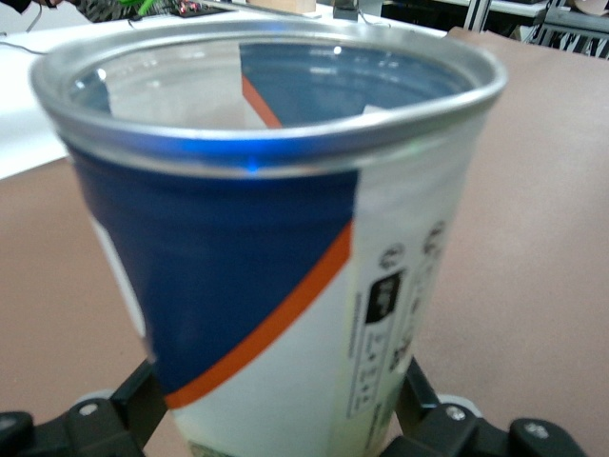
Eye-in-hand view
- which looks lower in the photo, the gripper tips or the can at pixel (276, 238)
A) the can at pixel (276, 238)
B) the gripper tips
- B
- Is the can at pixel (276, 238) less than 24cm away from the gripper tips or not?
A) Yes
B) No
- A
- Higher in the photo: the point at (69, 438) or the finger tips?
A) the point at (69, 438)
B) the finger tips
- B
